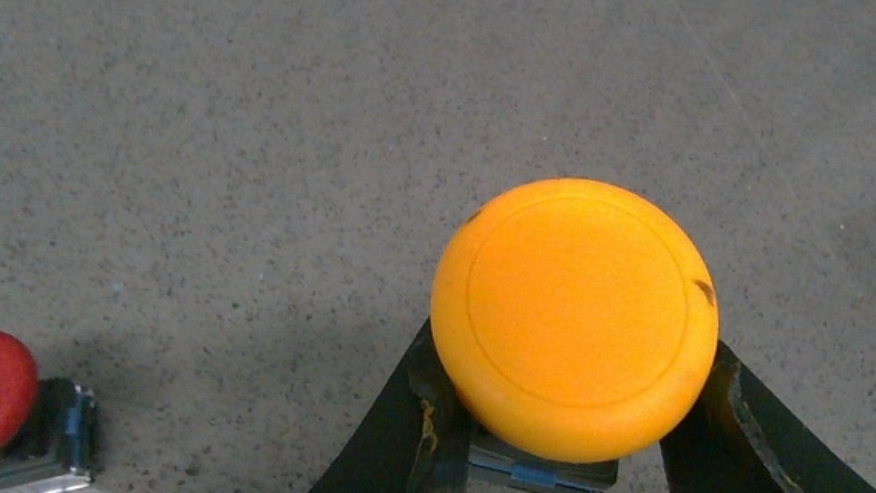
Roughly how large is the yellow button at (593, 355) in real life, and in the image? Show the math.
Actual span ≈ 3.6 cm
Edges: (511, 190), (640, 447)
Span in pixels = √((640 - 511)² + (447 - 190)²) = 288 px
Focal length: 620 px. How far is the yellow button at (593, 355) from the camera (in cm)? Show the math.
Depth = focal length × actual span / span in pixels = 620 × 3.6 / 288 = 7.8 cm
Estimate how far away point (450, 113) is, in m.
0.36
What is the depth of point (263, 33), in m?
0.36
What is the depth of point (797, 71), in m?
0.47
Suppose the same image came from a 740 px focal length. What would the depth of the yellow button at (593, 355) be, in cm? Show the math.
Depth = focal length × actual span / span in pixels = 740 × 3.6 / 288 = 9.2 cm
